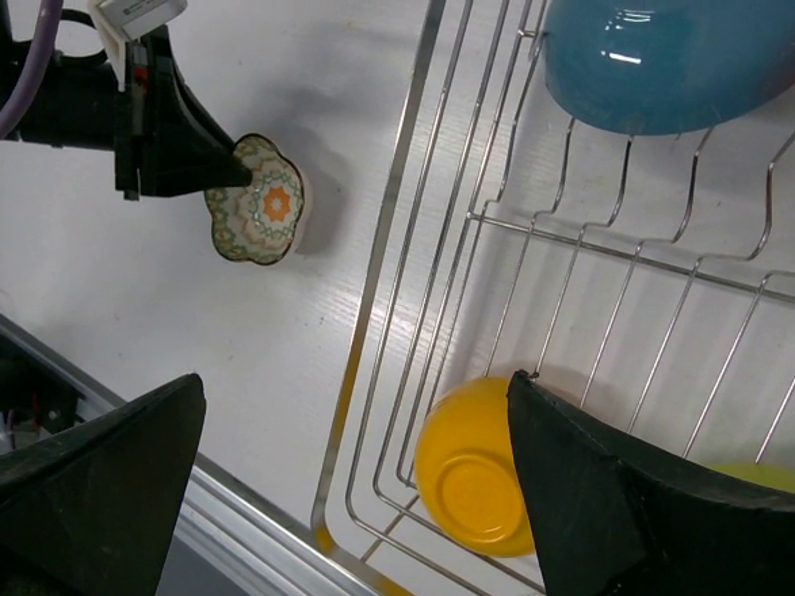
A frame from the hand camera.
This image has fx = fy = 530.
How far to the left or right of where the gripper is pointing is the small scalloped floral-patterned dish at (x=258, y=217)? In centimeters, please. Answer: About 8.9 cm left.
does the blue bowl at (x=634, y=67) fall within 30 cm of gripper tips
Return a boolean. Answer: true
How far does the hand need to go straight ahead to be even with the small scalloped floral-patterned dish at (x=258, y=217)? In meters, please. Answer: It's 0.261 m.
